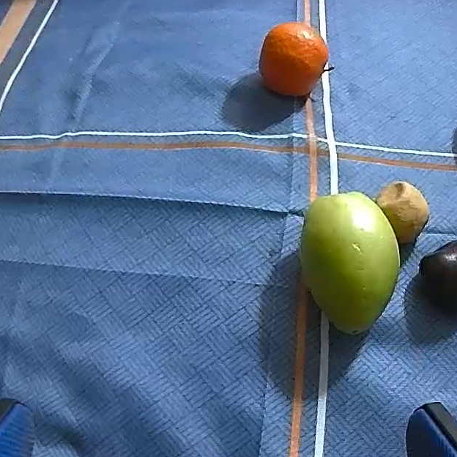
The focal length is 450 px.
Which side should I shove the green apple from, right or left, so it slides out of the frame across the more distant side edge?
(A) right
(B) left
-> A
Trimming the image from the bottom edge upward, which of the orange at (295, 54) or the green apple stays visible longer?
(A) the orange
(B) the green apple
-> A
